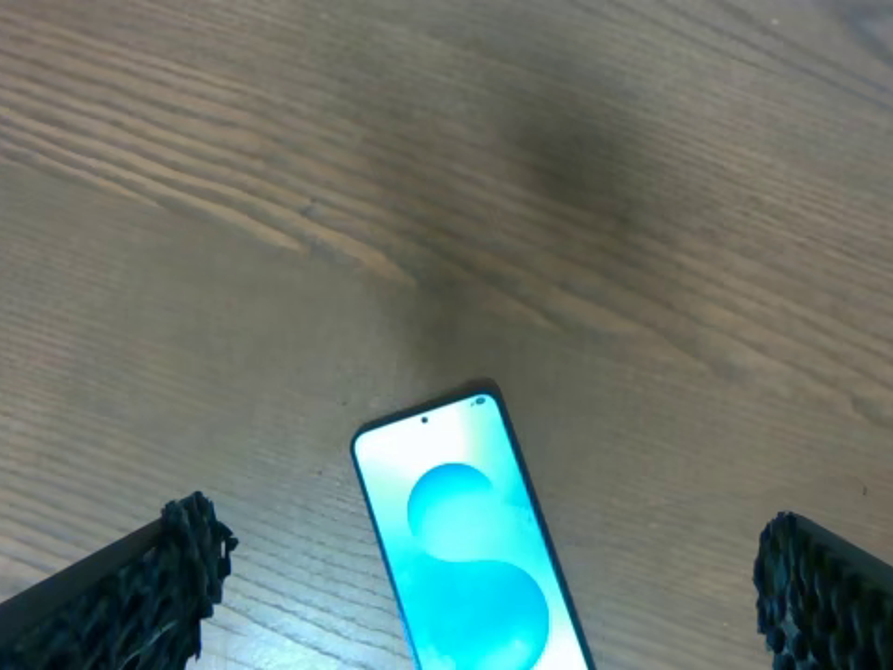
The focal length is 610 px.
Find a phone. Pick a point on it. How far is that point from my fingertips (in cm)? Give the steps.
Where the fingertips would meet: at (484, 550), depth ≈ 9.5 cm
Phone: at (482, 598), depth ≈ 27.8 cm
Forward = object depth − fingertip depth = 27.8 − 9.5 = 18.3 cm
Right of the fingertips ≈ -0.2 cm
Down from the fingertips ≈ 8.7 cm
Total distance = √(forward² + right² + down²) = √(18.3² + (-0.2)² + 8.7²) = 20.3 cm
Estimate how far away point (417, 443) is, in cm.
28.8
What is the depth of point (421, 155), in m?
0.328
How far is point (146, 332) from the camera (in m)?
0.295
